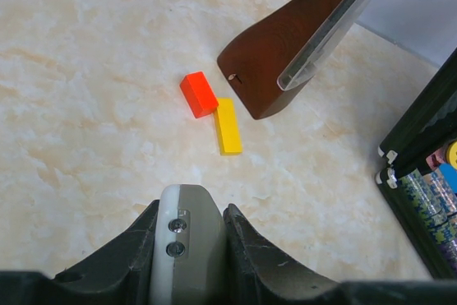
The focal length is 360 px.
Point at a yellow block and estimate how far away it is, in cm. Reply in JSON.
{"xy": [224, 116], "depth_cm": 45.4}
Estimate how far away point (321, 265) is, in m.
0.45
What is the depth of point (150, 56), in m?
0.46
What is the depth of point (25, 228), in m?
0.34
